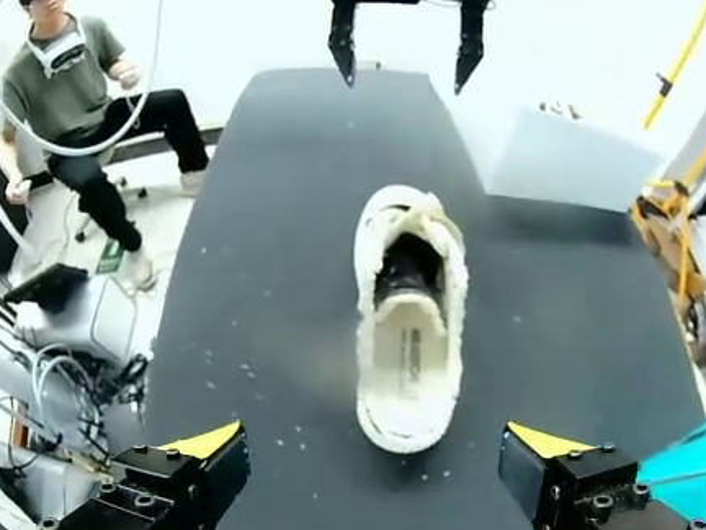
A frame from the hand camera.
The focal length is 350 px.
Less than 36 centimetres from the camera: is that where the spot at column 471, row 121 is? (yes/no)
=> no
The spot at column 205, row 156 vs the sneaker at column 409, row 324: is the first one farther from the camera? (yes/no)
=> yes
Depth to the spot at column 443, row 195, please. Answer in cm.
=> approximately 43.1 centimetres
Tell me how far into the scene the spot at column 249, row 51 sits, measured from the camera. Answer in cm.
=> approximately 128.9 centimetres
